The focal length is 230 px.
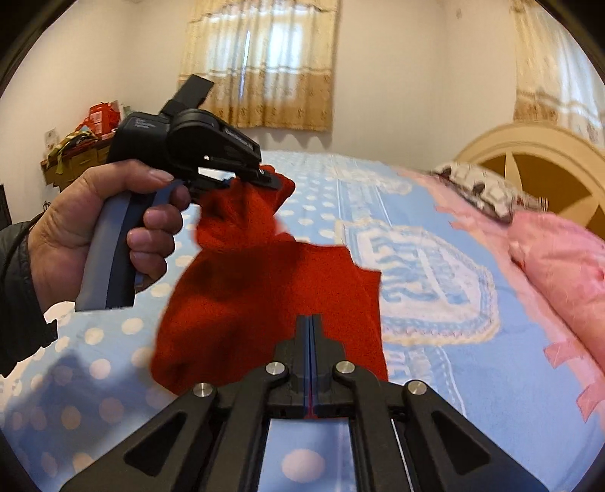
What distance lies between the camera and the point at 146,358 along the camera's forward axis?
0.170 meters

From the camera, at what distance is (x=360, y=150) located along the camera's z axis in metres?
1.717

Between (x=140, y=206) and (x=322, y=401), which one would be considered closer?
(x=322, y=401)

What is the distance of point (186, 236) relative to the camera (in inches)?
13.69

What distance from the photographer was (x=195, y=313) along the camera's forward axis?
149 millimetres

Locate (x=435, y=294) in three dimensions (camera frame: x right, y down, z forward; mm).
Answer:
(173, 44, 278)

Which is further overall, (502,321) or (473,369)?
(502,321)

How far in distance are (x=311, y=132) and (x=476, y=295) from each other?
1.748 m

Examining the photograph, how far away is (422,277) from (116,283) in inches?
13.70

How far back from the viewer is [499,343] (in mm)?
199

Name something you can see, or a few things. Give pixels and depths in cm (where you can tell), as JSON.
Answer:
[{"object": "cluttered cabinet", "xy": [83, 133]}, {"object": "small red knit garment", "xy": [265, 288]}, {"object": "blue polka-dot bedspread", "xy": [435, 341], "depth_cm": 21.4}]

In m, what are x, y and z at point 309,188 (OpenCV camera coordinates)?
(0.005, -0.183, 0.562)

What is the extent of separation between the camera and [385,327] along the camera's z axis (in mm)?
231

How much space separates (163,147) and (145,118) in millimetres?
32

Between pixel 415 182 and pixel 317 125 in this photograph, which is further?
pixel 317 125

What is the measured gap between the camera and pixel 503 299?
27.4 centimetres

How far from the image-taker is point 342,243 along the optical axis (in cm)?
35.7
